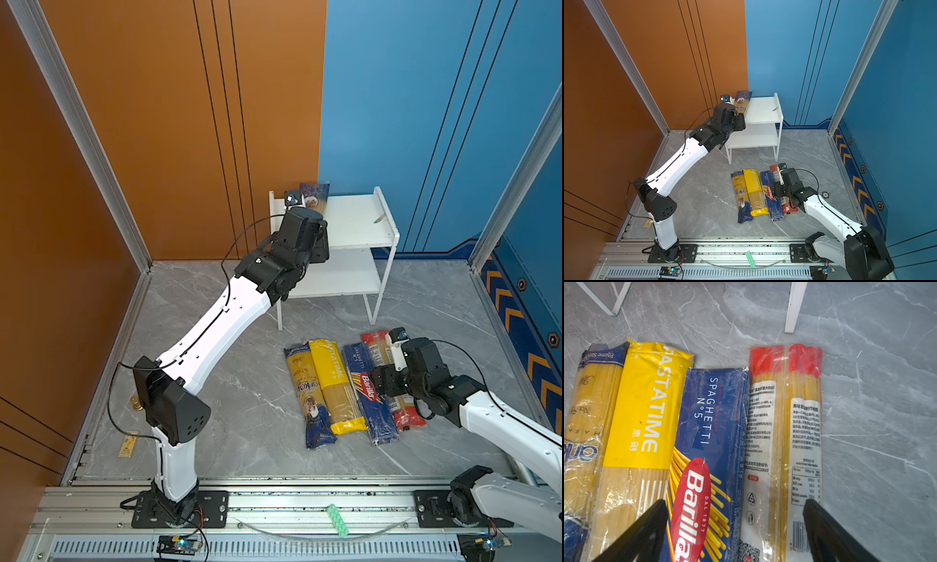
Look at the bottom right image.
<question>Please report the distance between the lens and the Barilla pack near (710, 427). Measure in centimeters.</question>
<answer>15.2 cm</answer>
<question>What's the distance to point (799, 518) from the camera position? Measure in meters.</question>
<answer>0.140 m</answer>
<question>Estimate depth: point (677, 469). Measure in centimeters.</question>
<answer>14.4 cm</answer>
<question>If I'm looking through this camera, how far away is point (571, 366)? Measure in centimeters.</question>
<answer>21.8 cm</answer>
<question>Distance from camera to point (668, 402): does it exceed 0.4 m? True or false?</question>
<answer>False</answer>
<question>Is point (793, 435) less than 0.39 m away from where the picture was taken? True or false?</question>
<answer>True</answer>
